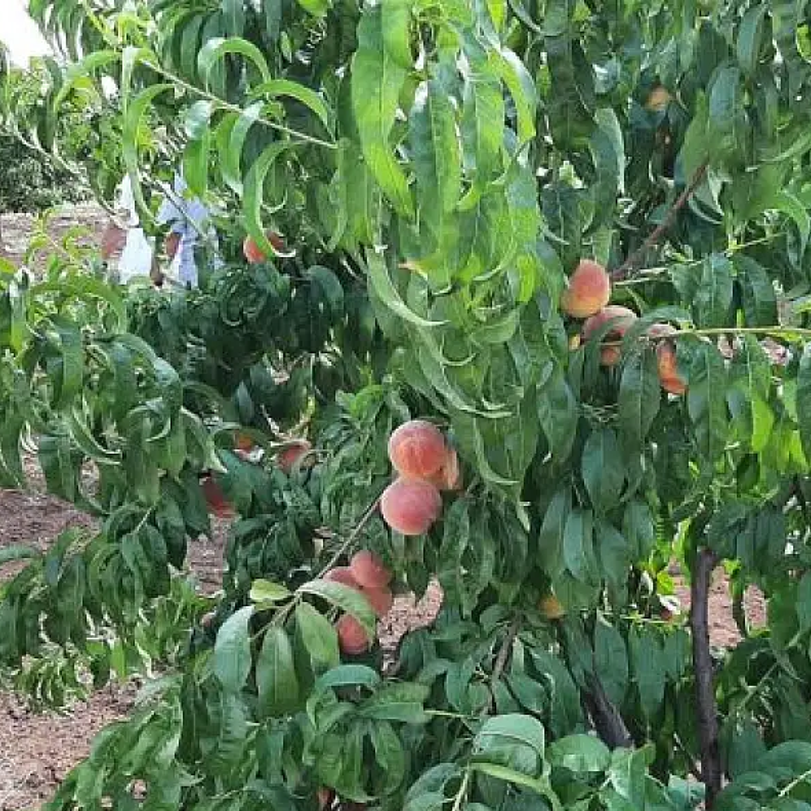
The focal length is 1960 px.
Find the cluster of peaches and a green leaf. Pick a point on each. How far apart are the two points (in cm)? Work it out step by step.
Cluster of peaches: pixel (402, 516), depth ≈ 221.4 cm
Green leaf: pixel (276, 674), depth ≈ 205.7 cm
Gap across the image ≈ 19.6 cm
Depth gap = 221.4 - 205.7 = 15.7 cm
Straight-line distance = √(gap across the image² + depth gap²) = √(19.6² + 15.7²) = 25.1 cm
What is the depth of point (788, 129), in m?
2.089
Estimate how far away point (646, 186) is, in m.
2.315
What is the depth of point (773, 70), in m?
2.057
